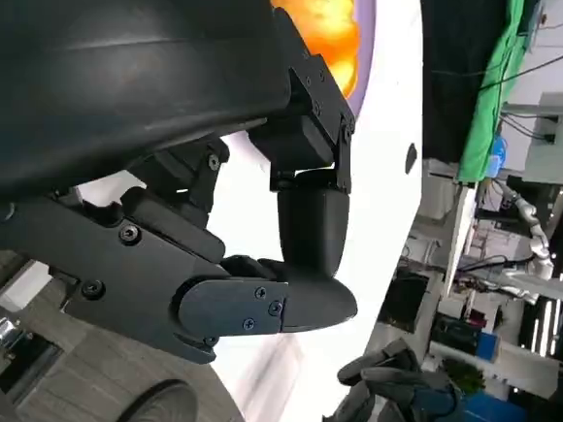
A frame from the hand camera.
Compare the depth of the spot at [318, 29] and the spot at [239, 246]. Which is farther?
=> spot at [239, 246]
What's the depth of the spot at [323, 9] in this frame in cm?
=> 20.7
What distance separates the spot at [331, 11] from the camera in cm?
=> 20.9
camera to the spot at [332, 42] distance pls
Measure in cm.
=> 21.5
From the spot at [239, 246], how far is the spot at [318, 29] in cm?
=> 14.9
